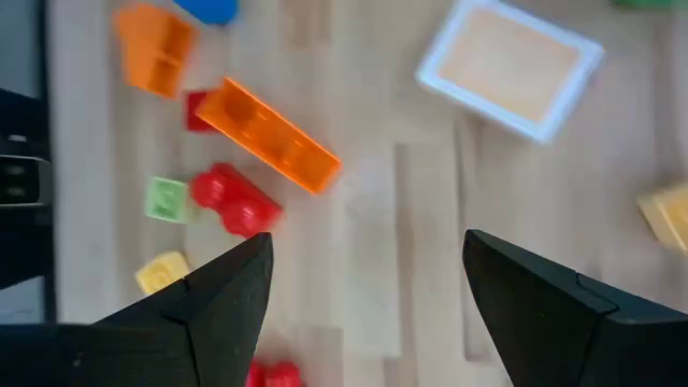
[request] Measuring x from the photo's centre, increasing to the right, is the small green block at (167, 199)'s horizontal error negative or positive?
[reply] Negative.
[request] Which side border of the image, right or left, has more space between it and the card pack?
[reply] Left.
[request] Going left to right through the image, is the yellow block at (165, 272) the first of the card pack and the yellow block at (165, 272) you would count?
[reply] Yes.
[request] Suppose the arm on whichever side of the frame is closer handles the yellow block at (165, 272). Is that the left-side arm?
[reply] Yes.
[request] Stitching this image onto the right end of a panorama, would the small green block at (167, 199) sit nearer the stitch line than the far edge?
[reply] Yes.
